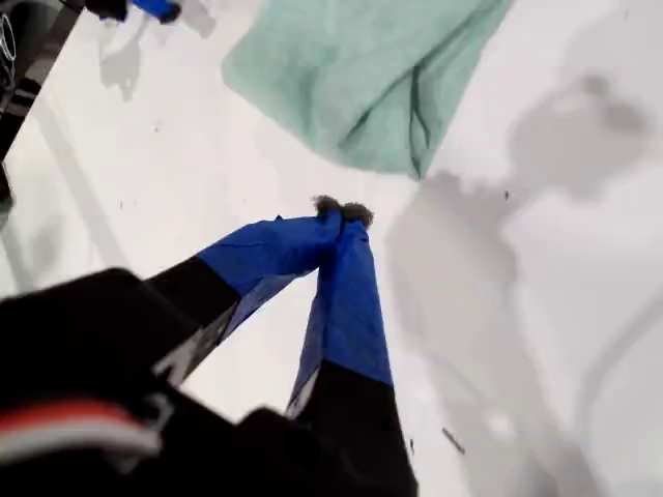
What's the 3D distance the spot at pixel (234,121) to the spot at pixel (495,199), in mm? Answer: around 210 mm
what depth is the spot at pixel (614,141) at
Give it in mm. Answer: around 244 mm
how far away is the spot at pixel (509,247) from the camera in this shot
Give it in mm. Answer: around 275 mm
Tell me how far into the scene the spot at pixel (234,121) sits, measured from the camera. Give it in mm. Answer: around 391 mm
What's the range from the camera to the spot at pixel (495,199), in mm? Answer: around 279 mm
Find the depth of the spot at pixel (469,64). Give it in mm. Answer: around 283 mm
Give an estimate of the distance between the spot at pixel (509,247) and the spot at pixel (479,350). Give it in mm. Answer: around 59 mm
